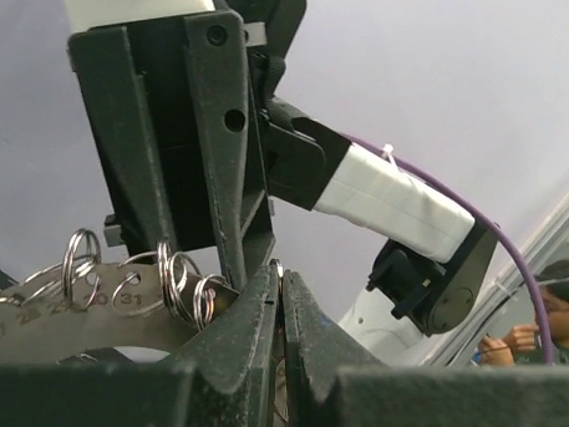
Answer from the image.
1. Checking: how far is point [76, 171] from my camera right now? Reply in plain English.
Measured from the camera, point [76, 171] is 72.0 cm away.
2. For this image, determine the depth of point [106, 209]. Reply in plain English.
The camera is separated from point [106, 209] by 73.3 cm.
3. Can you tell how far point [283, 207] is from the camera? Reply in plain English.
Relative to the camera, point [283, 207] sits at a depth of 76.0 cm.
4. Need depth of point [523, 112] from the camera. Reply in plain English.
The distance from the camera to point [523, 112] comes out to 76.1 cm.
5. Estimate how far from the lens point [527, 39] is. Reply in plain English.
The camera is separated from point [527, 39] by 74.1 cm.
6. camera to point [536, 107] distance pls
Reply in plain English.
The estimated depth of point [536, 107] from the camera is 76.1 cm.
